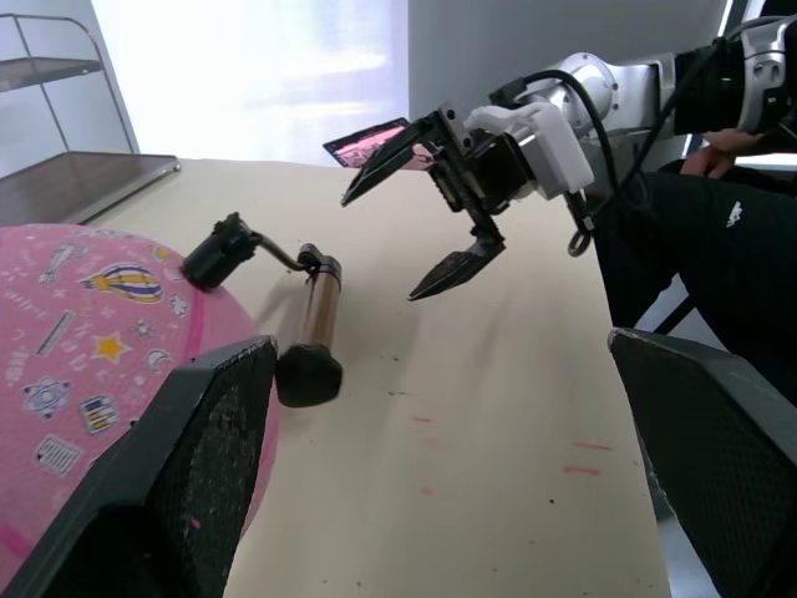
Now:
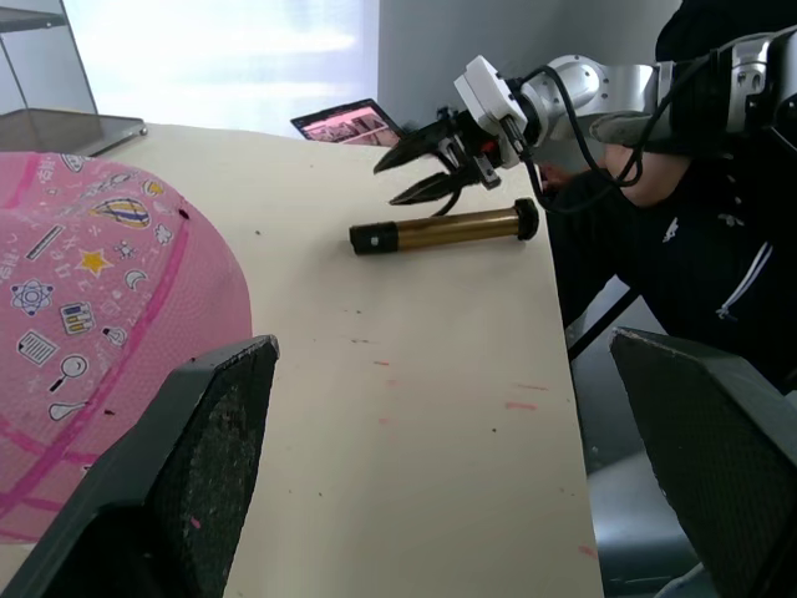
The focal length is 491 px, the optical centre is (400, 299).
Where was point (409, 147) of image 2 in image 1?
moved
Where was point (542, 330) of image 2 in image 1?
[598, 375]
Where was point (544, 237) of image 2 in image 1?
[593, 261]
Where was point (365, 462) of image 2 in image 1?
[407, 545]
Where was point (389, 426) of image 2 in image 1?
[432, 498]
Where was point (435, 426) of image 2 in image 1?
[484, 498]
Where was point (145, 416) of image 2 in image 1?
on the gripper
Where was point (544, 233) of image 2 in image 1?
[592, 257]
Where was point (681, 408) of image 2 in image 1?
on the gripper
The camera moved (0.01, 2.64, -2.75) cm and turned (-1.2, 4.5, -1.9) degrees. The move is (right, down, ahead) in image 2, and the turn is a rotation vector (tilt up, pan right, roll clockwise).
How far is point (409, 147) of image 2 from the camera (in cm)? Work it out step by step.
Same point in image 1: it moved, so can't triangulate
Estimated depth ≈ 43.0 cm
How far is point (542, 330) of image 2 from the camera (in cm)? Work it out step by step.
Same point in image 1: (598, 375)
Lens distortion: small
Without the rotation = (598, 375) rotated by (1.2, -4.5, 1.9) degrees = (552, 368)
Shift in y = 368 - 330 = 38 px
Pixels from centre = 368 - 299 = 69 px
Depth = (focal length · move down - pixels from centre · move ahead) / shift = (491 · 2.64 - 69 · (-2.75)) / 38 = (1296.24 - (-189.75)) / 38 = 1485.99 / 38 = 39.1 cm
